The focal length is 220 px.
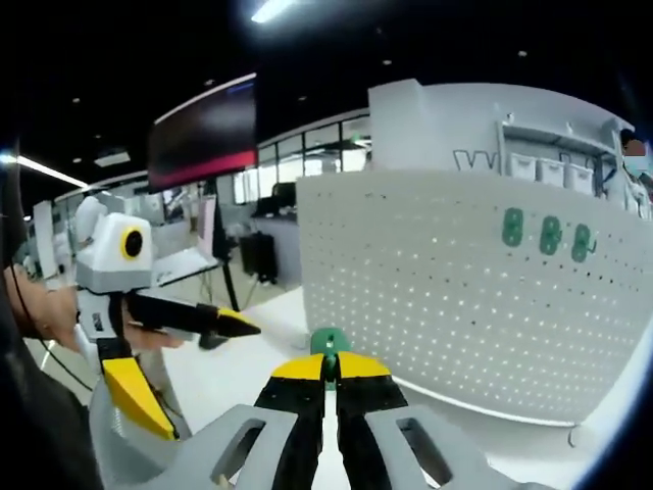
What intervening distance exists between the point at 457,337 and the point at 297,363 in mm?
271

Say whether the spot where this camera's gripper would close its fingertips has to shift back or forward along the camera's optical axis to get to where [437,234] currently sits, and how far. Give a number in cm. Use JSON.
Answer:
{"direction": "forward", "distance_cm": 12.6}

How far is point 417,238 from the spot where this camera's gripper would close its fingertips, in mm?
195

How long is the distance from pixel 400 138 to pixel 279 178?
3323 mm

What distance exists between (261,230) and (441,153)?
251.3 centimetres

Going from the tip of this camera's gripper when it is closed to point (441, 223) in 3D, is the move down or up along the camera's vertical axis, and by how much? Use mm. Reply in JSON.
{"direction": "up", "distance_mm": 93}

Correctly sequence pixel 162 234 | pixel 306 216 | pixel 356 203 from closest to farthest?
pixel 356 203 < pixel 306 216 < pixel 162 234

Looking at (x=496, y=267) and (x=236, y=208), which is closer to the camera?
(x=496, y=267)

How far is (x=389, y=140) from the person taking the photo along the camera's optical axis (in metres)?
2.43

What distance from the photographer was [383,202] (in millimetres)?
296

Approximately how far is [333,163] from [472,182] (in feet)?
13.20

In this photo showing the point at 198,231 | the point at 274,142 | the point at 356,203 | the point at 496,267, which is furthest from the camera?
the point at 274,142

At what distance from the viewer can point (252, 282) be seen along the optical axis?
2.66 meters

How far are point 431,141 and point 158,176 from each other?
263.9cm

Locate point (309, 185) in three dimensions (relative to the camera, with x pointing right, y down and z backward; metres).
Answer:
(-0.038, -0.124, -0.385)

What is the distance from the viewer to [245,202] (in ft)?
15.61

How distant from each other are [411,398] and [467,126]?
2.78 meters

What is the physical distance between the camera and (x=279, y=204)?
2.88 meters

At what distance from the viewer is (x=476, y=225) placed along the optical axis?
0.21m

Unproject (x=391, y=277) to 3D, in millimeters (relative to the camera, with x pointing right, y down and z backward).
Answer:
(92, 37, -317)

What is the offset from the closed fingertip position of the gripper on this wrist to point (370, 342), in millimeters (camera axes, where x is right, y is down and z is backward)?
(65, 114, -250)

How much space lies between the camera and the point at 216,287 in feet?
8.06

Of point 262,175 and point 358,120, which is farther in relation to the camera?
point 262,175

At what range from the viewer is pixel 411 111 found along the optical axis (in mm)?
2139

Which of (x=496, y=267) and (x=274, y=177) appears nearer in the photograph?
(x=496, y=267)

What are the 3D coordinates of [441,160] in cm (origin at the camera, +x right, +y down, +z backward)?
(134.1, -111.1, -220.3)

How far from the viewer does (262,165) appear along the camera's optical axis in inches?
199.47
